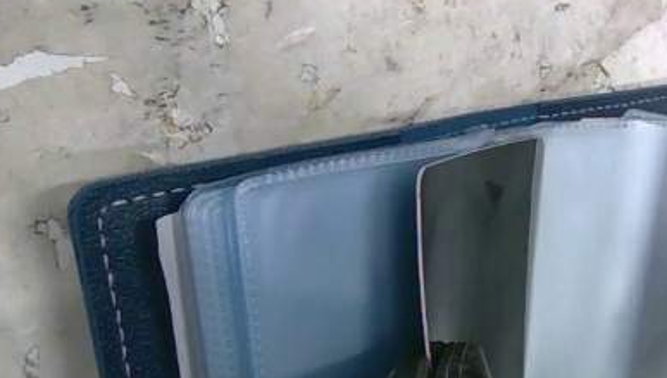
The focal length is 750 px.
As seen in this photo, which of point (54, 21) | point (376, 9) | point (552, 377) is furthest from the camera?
point (552, 377)

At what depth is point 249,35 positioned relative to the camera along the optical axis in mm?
131

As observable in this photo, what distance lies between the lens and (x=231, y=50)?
0.427 ft

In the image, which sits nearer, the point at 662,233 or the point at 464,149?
the point at 464,149

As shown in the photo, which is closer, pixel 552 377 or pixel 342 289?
pixel 342 289

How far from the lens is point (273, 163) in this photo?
0.444 ft

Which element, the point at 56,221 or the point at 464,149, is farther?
the point at 464,149

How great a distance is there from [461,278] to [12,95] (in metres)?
0.09

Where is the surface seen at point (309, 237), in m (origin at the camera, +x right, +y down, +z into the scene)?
(-0.004, 0.008, 0.129)

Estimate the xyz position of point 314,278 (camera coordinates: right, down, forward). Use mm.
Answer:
(-3, 15, 130)

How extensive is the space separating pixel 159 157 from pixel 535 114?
85 millimetres

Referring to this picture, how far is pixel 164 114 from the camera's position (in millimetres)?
126

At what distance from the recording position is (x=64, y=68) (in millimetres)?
118

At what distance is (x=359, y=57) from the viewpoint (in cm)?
14.2

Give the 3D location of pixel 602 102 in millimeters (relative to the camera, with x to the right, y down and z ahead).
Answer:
(66, -21, 177)

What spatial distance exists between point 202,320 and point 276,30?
0.05 m

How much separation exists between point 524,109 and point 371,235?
0.175 feet

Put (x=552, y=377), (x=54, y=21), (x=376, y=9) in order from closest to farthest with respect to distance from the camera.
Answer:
(x=54, y=21) → (x=376, y=9) → (x=552, y=377)

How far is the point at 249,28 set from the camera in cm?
13.1

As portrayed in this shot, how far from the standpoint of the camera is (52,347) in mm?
123

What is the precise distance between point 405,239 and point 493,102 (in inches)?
1.59

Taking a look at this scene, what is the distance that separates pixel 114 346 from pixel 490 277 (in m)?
0.08

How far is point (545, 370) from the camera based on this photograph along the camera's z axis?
7.14 inches
